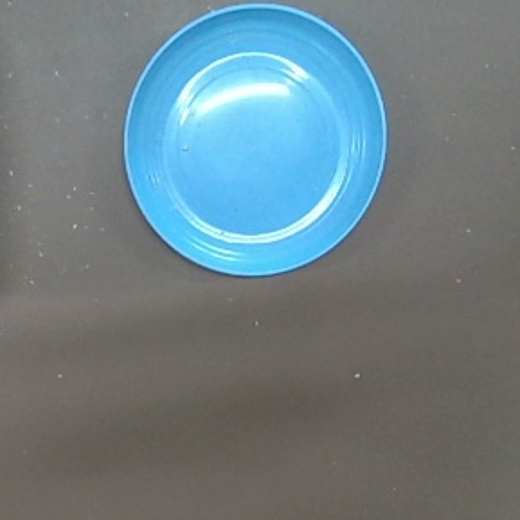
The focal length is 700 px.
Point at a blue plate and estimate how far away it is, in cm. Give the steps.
Position in the image: (258, 121)
Edges: (255, 4), (255, 274)
Size in the image = 274 - 4 = 270 px
Actual size ≈ 19.7 cm
Depth = focal length · actual size / size in the image = 700 · 19.7 / 270 = 51.1 cm
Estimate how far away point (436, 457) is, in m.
0.62
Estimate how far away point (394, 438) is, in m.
0.62
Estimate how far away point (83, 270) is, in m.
0.58
